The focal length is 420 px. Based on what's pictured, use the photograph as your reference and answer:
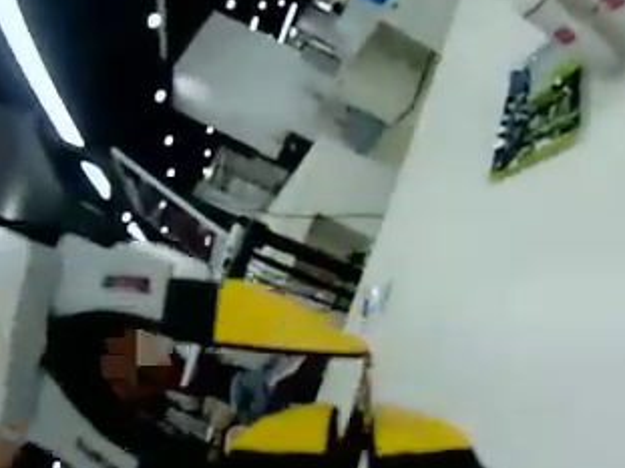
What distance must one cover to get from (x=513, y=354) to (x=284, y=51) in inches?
186.92

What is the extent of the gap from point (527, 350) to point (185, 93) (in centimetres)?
472.0

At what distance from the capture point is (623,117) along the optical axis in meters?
0.207

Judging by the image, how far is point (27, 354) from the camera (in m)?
0.131

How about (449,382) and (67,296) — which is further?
(449,382)

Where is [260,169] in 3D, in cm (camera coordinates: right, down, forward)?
(-66.5, -80.8, 526.3)

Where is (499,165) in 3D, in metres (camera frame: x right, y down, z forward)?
(0.163, -0.060, 0.341)

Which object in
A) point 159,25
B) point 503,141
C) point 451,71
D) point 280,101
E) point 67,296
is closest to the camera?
point 67,296

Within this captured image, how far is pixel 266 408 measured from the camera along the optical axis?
56.97 inches

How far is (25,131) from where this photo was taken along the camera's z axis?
0.498 meters

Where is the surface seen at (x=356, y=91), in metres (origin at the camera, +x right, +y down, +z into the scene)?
(0.368, -1.231, 3.477)

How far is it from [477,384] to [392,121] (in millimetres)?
3690

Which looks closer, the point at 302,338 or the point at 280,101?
the point at 302,338

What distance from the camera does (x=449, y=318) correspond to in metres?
0.321

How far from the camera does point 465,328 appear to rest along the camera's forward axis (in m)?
0.294

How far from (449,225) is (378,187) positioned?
1.746 meters

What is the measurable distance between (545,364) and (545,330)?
0.022m

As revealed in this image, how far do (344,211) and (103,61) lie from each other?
2.845 metres

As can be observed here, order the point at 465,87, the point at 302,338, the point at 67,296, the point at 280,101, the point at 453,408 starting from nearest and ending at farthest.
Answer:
the point at 302,338, the point at 67,296, the point at 453,408, the point at 465,87, the point at 280,101

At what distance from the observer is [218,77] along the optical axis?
171.15 inches

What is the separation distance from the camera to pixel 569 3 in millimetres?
199

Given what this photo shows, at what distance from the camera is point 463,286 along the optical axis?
1.064ft

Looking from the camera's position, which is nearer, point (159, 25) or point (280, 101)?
point (159, 25)
